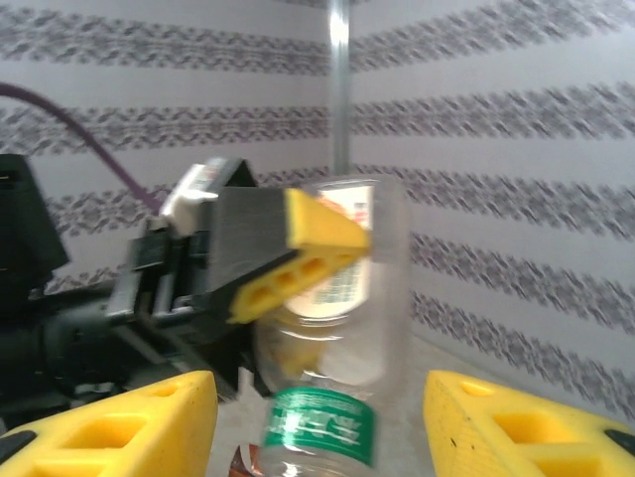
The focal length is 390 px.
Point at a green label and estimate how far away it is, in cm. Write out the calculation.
Position in the image: (324, 419)
Opposite edges: (270, 413), (374, 433)
Span in pixels = √((374 - 270)² + (433 - 413)²) = 106 px
Physical span ≈ 3.5 cm
Distance = focal length · physical span / span in pixels = 390 · 3.5 / 106 = 12.9 cm
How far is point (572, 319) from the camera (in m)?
0.610
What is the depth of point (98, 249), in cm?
67.3
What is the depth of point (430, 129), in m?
0.750
